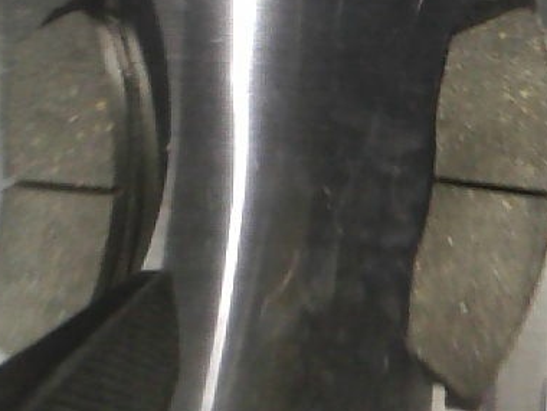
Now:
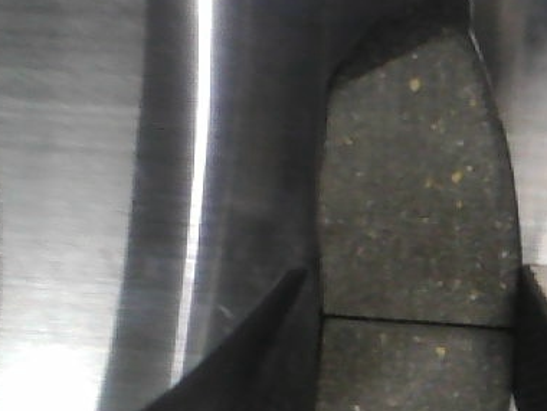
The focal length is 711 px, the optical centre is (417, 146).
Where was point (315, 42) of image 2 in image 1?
[395, 15]
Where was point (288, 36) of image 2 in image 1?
[378, 11]
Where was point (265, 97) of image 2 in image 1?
[361, 48]
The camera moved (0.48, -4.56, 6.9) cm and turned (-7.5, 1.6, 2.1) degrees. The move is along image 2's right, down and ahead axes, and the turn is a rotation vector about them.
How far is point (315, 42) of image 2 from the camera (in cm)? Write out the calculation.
In image 1: (395, 15)
Lens distortion: small
With the camera's turn undone = (395, 15) rotated by (7.5, -1.6, -2.1) degrees = (367, -83)
Shift in y = -83 - 42 = -125 px
Pixels from centre = -83 - 146 = -229 px
Depth = (focal length * move down - pixels from centre * move ahead) / shift = (711 * (-4.56) - (-229) * 6.9) / (-125) = (-3242.16 - (-1580.1)) / (-125) = -1662.06 / (-125) = 13.3 cm
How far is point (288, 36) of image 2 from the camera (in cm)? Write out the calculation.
In image 1: (378, 11)
Lens distortion: small
With the camera's turn undone = (378, 11) rotated by (7.5, -1.6, -2.1) degrees = (349, -87)
Shift in y = -87 - 36 = -123 px
Pixels from centre = -87 - 146 = -233 px
Depth = (focal length * move down - pixels from centre * move ahead) / shift = (711 * (-4.56) - (-233) * 6.9) / (-123) = (-3242.16 - (-1607.7)) / (-123) = -1634.46 / (-123) = 13.3 cm
